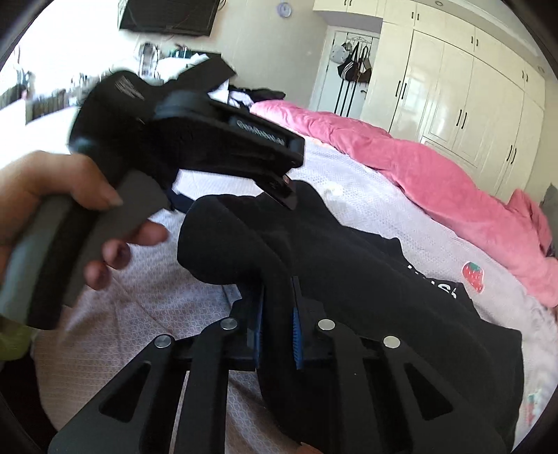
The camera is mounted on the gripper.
Question: I want to know how far the spot at x=390, y=97 is from the camera.
Answer: ~190.9cm

Question: I want to know how far the spot at x=271, y=263 is from the camera.
Answer: ~12.3cm

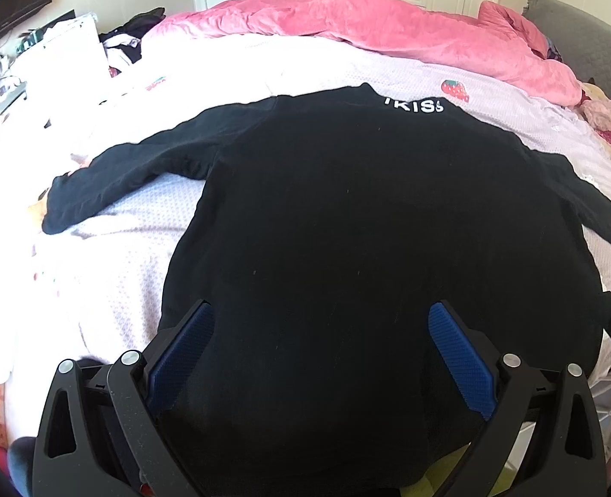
Question: I want to know how far the spot at x=422, y=351 is from the camera.
Answer: ~15.1cm

Question: I want to know how far the spot at x=370, y=156 is from the camera.
Answer: ~24.0cm

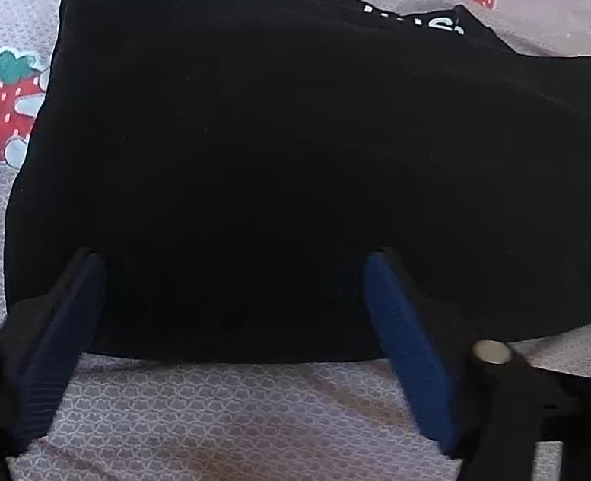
Question: I want to know how far the spot at x=178, y=58 is from the camera.
Answer: ~19.0cm

Question: I want to know how far the spot at x=123, y=158 is from the camera.
Answer: ~15.9cm

